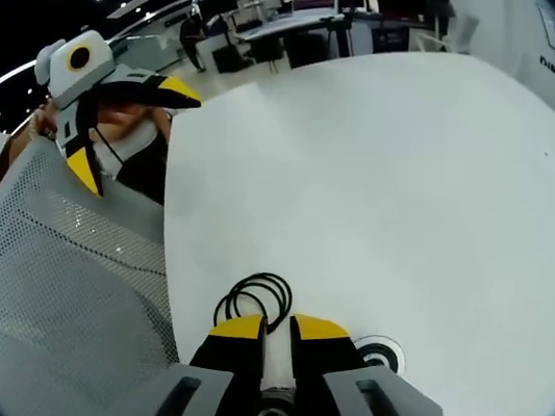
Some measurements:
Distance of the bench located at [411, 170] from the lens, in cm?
19.3 cm
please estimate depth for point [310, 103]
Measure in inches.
12.2 in
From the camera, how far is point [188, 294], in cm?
16.5 cm
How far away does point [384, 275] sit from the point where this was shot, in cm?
14.2 cm
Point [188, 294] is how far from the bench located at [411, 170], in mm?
241 mm
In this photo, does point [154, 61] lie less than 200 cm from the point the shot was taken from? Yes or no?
no
